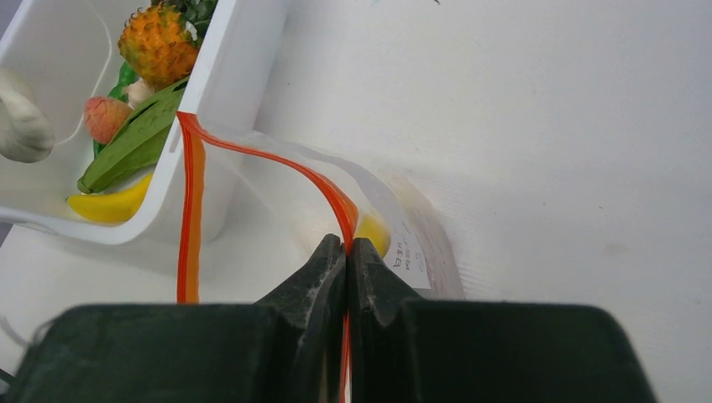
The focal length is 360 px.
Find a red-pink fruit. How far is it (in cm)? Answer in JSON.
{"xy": [107, 111], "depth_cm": 48.2}
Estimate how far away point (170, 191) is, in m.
0.311
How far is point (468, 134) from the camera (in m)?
0.410
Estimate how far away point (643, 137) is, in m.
0.364
